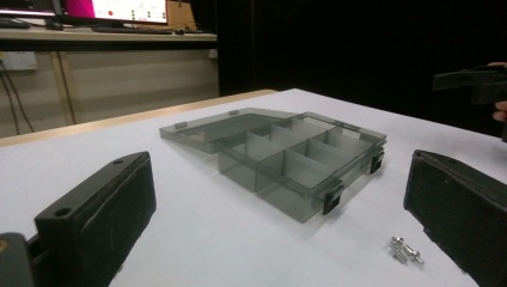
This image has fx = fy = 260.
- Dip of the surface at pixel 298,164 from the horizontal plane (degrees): 88
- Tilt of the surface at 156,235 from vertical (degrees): 90
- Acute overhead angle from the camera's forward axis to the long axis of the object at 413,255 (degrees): 35
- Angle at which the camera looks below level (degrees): 25
